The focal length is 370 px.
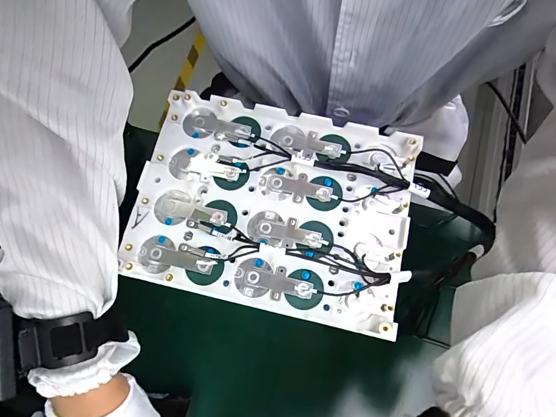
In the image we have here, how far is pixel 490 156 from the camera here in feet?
2.706

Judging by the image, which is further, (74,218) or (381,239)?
(381,239)

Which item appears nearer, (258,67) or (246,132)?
(246,132)

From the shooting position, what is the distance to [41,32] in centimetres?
22.2

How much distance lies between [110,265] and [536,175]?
34.4cm

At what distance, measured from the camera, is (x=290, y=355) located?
43.3 cm

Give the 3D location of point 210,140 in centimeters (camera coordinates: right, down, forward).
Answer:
(-6.3, -6.3, 33.9)

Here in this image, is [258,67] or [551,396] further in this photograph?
[258,67]

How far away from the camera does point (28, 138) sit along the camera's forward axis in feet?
0.800

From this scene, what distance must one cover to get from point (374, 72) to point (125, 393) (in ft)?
1.187

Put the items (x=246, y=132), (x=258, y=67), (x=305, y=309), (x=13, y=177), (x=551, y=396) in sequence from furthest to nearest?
(x=258, y=67) → (x=246, y=132) → (x=305, y=309) → (x=13, y=177) → (x=551, y=396)

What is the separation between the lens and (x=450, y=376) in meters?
0.240

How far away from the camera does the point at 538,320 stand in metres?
0.226

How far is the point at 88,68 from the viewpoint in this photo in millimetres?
238

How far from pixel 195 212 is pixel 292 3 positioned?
7.81 inches

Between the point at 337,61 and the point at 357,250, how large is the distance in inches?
7.15

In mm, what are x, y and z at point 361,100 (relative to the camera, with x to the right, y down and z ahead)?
(92, -120, 406)

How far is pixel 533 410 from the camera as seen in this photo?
21.7cm

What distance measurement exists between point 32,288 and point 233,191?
168 mm

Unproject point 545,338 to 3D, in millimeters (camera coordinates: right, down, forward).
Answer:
(164, 80, 224)

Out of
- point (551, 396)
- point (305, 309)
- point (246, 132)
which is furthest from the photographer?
point (246, 132)

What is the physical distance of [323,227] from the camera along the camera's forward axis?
0.311 metres

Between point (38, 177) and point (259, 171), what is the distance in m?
0.168
